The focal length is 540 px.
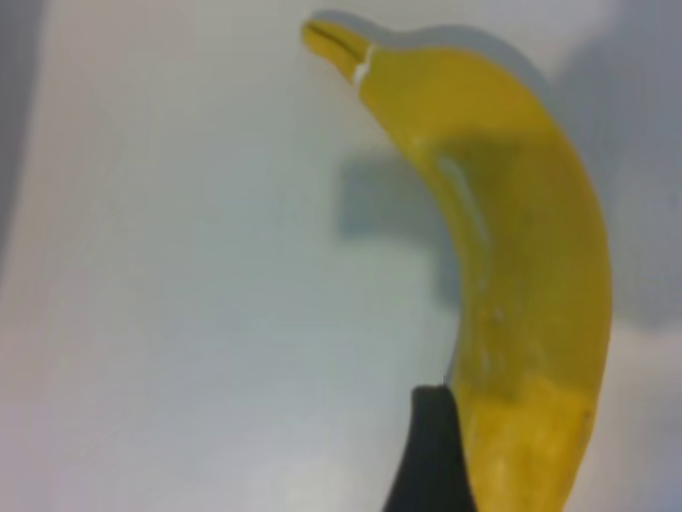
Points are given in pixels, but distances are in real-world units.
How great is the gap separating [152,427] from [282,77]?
0.13 meters

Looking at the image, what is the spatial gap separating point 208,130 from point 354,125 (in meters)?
0.05

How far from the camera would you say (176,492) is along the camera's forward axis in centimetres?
19.3

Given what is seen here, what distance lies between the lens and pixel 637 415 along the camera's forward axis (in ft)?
0.63

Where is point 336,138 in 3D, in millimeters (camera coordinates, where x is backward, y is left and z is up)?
(-197, 3, 38)

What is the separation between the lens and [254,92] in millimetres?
197

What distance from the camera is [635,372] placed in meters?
0.19

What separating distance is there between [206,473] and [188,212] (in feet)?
0.30

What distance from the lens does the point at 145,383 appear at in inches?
7.73

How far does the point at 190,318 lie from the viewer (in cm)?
19.7

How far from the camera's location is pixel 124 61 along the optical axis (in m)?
0.20

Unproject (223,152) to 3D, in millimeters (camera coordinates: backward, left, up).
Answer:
(-197, 44, 33)

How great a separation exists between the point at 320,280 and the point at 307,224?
0.02 meters

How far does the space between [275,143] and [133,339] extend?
0.09 metres

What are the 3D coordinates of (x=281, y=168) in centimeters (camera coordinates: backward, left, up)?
(-19.7, 2.3, 2.7)

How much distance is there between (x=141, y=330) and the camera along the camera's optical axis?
7.76 inches

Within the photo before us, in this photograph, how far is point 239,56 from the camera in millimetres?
197

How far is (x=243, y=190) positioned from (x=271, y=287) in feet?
0.12
